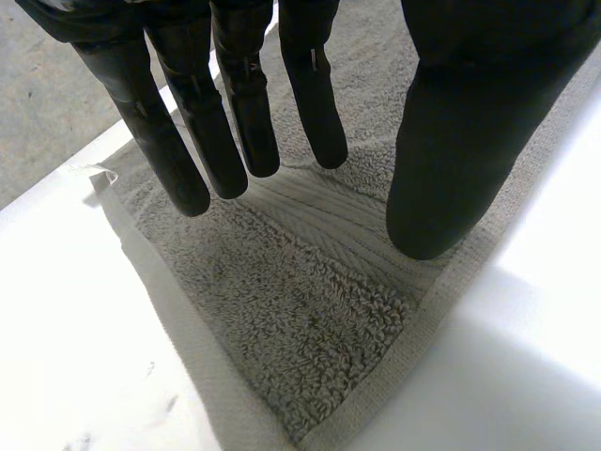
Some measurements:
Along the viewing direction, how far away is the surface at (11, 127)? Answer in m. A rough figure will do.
0.54
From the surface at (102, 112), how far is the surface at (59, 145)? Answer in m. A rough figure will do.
0.09
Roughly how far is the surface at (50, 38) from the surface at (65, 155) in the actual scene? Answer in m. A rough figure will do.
0.17
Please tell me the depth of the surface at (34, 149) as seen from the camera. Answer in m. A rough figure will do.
0.57
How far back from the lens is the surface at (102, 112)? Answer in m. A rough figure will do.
0.60
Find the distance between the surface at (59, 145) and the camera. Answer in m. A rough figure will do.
0.58
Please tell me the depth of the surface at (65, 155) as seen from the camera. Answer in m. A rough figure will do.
0.59
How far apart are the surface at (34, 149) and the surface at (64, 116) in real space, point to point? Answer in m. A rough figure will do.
0.07
